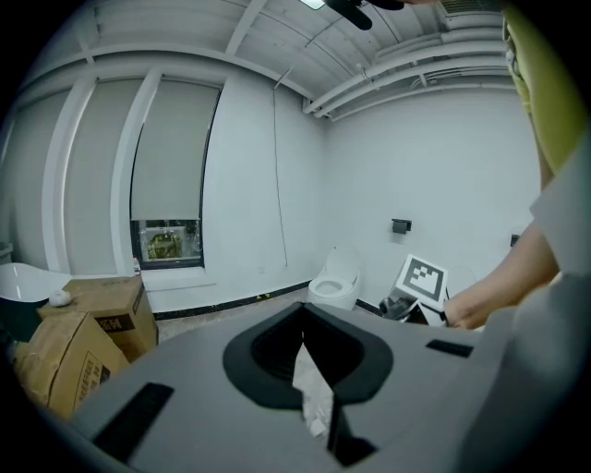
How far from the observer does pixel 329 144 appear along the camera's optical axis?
1.812 m

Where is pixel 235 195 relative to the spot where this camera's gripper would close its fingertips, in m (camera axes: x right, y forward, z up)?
(-0.609, 1.146, 0.446)

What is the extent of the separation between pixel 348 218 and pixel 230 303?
5.487ft

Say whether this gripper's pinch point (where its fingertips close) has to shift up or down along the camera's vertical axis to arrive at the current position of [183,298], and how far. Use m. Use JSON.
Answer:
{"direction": "down", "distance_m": 0.541}

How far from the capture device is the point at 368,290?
147.4 centimetres

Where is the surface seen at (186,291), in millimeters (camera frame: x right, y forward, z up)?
(-1046, 1047, -520)

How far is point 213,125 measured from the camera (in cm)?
99.7

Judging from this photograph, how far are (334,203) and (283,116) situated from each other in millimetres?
1299

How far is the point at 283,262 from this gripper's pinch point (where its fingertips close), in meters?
1.628

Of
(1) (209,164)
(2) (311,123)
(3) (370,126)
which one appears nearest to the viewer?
(1) (209,164)

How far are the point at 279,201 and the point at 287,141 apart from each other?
29.95 inches

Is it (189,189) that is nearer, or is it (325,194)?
(189,189)

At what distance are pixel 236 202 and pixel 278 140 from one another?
877mm

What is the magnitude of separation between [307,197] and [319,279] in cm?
105.0

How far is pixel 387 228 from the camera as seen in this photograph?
4.310ft

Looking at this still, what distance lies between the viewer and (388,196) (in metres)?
1.283

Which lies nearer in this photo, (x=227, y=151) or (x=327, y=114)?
(x=227, y=151)

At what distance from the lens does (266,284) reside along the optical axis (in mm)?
1587

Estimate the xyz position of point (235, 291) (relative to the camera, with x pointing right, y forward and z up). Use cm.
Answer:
(-67.3, 135.7, -59.4)

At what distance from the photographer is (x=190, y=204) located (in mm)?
1149

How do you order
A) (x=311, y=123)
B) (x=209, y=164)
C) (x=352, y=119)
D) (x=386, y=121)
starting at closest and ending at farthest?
(x=209, y=164), (x=386, y=121), (x=352, y=119), (x=311, y=123)

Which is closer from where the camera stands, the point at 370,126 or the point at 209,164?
the point at 209,164

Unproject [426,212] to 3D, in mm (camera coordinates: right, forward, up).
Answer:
(1180, 1014, 212)

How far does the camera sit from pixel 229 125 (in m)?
1.081

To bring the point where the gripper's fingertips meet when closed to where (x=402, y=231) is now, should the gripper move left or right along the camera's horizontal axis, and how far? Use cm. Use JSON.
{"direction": "right", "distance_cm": 94.9}

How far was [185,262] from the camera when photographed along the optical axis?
4.006ft

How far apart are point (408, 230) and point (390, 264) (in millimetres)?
402
